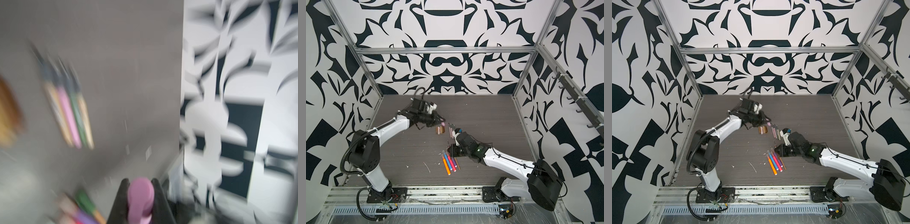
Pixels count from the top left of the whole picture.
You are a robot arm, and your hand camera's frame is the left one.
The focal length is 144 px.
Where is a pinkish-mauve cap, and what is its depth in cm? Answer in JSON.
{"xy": [140, 197], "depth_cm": 6.7}
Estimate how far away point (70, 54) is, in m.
0.207
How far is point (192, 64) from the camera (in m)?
0.639
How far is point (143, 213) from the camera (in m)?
0.069
